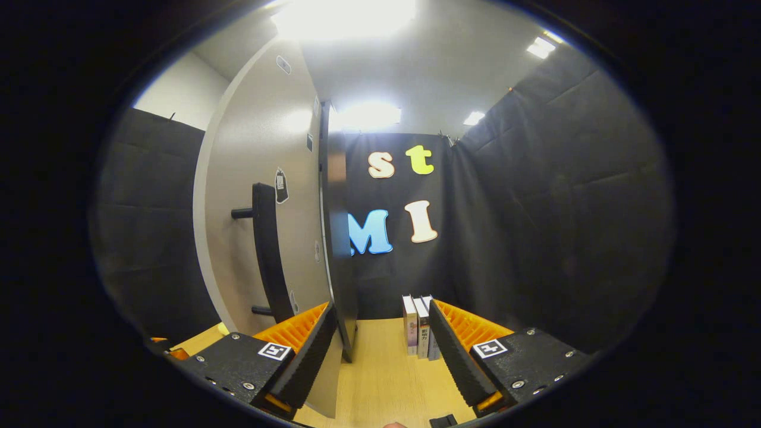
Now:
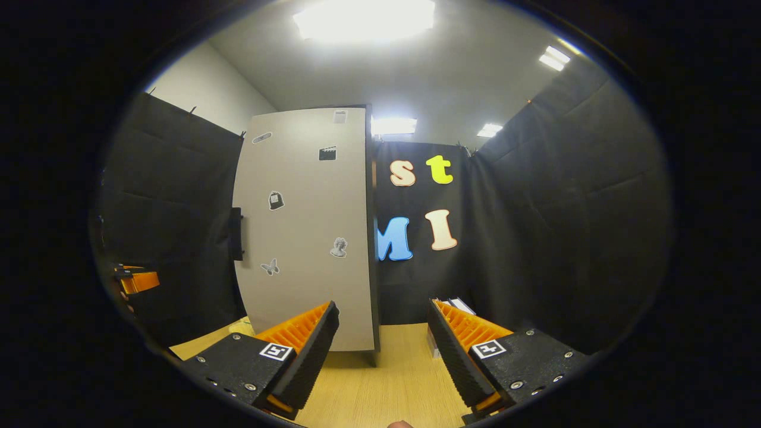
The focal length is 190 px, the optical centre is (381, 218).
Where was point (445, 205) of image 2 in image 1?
[425, 196]
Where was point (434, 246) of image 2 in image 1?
[414, 238]
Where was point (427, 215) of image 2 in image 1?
[406, 207]
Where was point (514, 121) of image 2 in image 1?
[495, 109]
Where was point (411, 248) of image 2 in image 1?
[391, 240]
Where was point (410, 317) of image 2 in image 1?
[386, 312]
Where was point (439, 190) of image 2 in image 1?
[419, 181]
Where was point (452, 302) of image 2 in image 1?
[422, 299]
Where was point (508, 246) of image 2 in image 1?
[490, 239]
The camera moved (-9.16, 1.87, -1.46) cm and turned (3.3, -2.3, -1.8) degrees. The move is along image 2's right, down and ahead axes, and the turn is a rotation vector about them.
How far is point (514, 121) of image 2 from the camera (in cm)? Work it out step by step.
Match in image 1: (495, 109)
Lens distortion: too large to triangulate
Depth by eye ≈ 76.1 cm
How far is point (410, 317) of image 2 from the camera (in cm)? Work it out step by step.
Match in image 1: (386, 312)
Lens distortion: too large to triangulate
Depth by eye ≈ 102.5 cm
